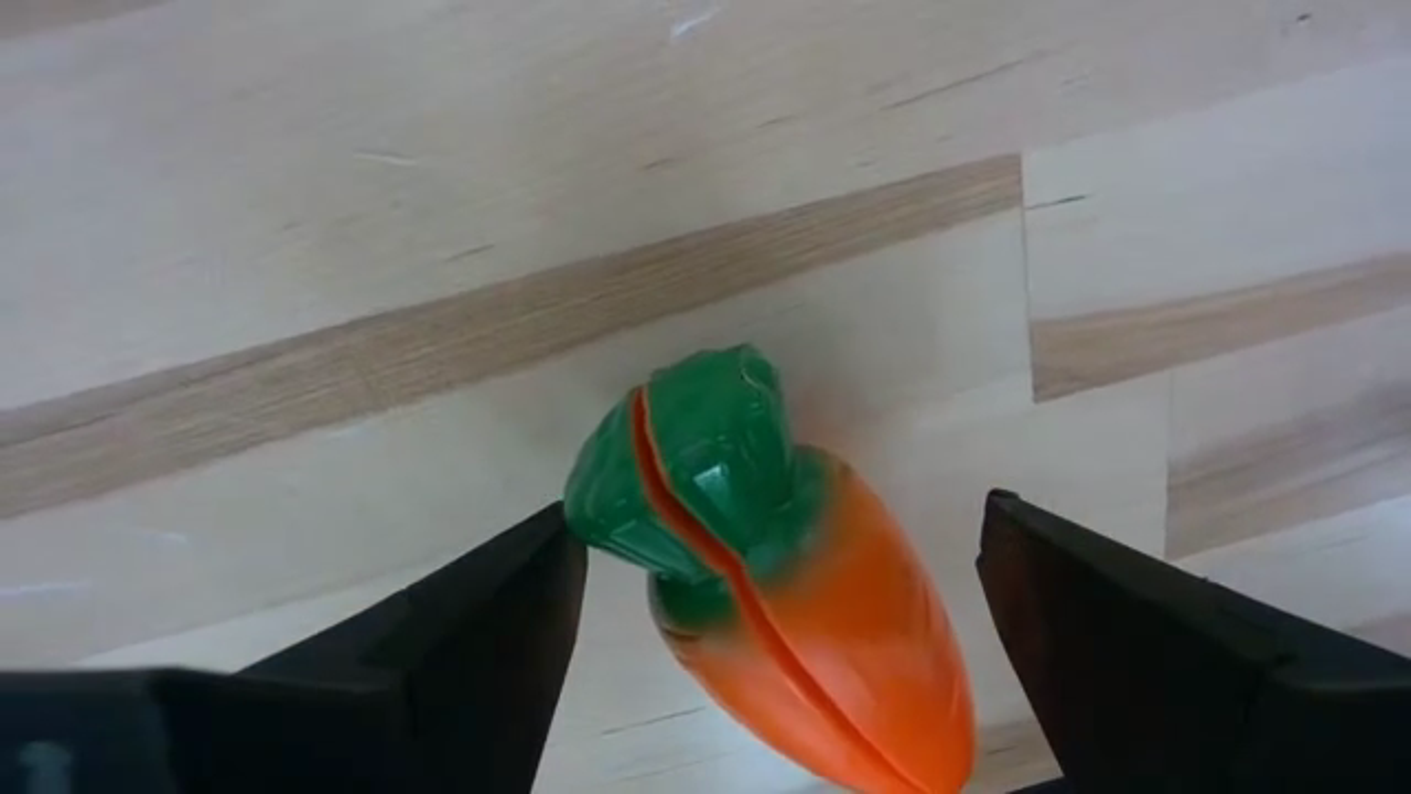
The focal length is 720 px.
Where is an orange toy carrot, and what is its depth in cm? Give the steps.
Position in the image: (796, 605)
Edges: (693, 674), (890, 514)
Size in the image = √((890 − 693)² + (674 − 514)²) = 254 px
Physical size ≈ 3.7 cm
Depth = focal length × physical size / size in the image = 720 × 3.7 / 254 = 10.5 cm
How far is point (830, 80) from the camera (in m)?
0.102
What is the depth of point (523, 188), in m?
0.103
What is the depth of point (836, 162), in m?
0.107
